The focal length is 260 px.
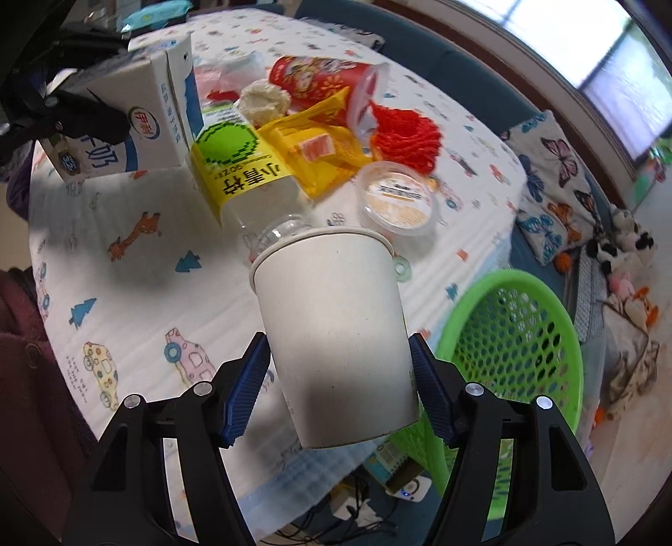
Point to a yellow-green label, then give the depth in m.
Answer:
(239,168), 0.143 m

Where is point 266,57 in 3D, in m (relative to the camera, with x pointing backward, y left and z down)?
(-0.307, 0.119, -0.353)

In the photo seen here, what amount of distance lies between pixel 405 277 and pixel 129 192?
0.800ft

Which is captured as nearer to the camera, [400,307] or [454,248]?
[400,307]

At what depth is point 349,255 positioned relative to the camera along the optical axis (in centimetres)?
10.1

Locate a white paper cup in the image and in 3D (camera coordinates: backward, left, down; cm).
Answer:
(336,340), at (-8.9, 0.1, 2.4)

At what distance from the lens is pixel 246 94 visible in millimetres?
180

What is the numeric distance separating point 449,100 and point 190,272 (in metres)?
0.546

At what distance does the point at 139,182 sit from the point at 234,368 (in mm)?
193

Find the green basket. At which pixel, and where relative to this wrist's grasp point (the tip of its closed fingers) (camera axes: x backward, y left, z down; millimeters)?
(521,348), offset (-172, -270, 79)

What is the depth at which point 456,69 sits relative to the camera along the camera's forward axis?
83.7cm

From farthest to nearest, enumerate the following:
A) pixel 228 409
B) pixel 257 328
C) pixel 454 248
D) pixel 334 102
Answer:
pixel 454 248 > pixel 334 102 > pixel 257 328 > pixel 228 409

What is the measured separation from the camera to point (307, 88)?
0.687 ft

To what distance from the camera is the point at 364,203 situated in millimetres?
180

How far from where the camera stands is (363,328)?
92 mm

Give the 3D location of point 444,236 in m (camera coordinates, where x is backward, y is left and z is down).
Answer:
(-0.228, -0.099, -0.032)

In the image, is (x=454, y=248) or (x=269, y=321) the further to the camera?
(x=454, y=248)

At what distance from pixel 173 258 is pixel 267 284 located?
3.83 inches

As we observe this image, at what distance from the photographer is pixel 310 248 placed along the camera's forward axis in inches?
3.97

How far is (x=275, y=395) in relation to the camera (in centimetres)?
13.9
